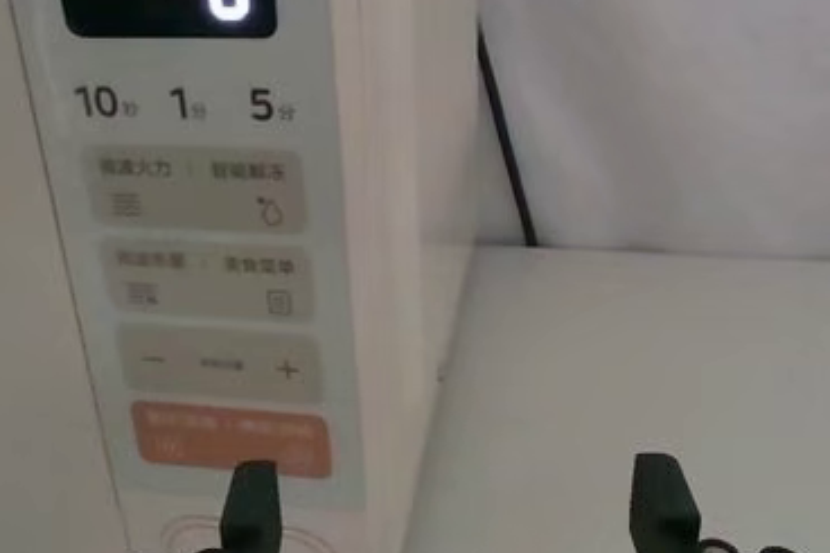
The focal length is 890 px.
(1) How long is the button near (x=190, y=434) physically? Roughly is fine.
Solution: 6 cm
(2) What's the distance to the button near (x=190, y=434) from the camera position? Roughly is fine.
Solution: 26 cm
